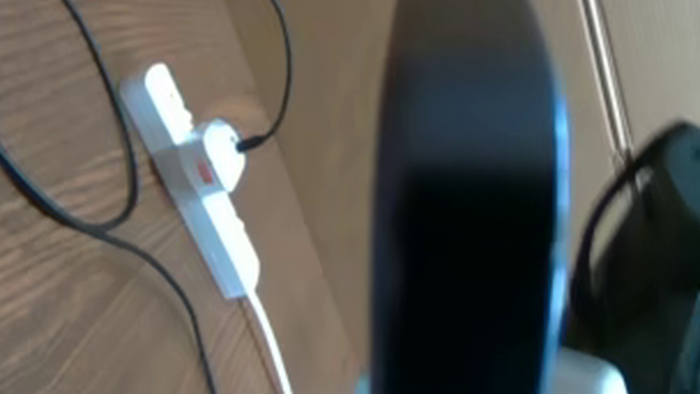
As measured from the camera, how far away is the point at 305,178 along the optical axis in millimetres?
1041

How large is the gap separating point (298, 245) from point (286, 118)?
0.177 metres

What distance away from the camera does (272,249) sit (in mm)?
853

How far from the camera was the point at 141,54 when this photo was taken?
0.657 meters

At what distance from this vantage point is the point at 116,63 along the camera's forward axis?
603 millimetres

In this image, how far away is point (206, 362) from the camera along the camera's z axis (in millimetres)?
586

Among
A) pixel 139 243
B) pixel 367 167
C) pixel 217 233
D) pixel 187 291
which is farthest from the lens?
pixel 367 167

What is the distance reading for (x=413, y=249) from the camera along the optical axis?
47 millimetres

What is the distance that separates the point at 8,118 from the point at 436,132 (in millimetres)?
438

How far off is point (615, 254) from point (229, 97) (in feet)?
2.214

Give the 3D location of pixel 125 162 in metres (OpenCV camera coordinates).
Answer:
(-0.162, -0.024, 0.559)

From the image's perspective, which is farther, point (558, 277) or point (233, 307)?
point (233, 307)

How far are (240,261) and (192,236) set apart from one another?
0.052 metres

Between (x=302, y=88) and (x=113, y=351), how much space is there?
601 millimetres

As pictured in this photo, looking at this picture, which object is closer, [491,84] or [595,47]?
[491,84]

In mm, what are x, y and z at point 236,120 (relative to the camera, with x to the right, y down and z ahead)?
(-128, -85, 873)

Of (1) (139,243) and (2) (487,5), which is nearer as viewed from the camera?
(2) (487,5)

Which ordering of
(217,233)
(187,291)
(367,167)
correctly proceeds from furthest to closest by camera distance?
(367,167), (217,233), (187,291)

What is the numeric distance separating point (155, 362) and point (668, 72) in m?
0.756

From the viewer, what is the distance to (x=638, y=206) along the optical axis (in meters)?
0.236

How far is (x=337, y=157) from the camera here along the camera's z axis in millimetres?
1029

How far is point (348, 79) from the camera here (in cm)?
100.0

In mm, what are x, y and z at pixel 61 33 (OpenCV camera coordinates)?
(-196, -110, 531)
